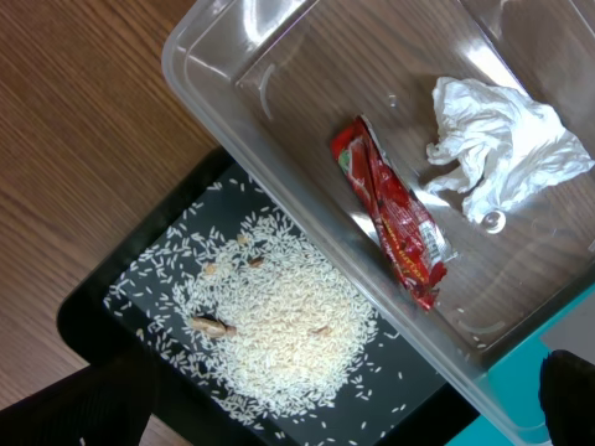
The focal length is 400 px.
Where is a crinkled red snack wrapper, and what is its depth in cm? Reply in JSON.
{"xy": [414, 245], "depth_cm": 29.0}
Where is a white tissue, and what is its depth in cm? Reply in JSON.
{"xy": [511, 143], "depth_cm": 24.6}
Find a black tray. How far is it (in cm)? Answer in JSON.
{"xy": [97, 328], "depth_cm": 29.6}
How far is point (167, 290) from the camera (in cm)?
31.0
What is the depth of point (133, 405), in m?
0.085
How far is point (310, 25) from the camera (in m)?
0.282
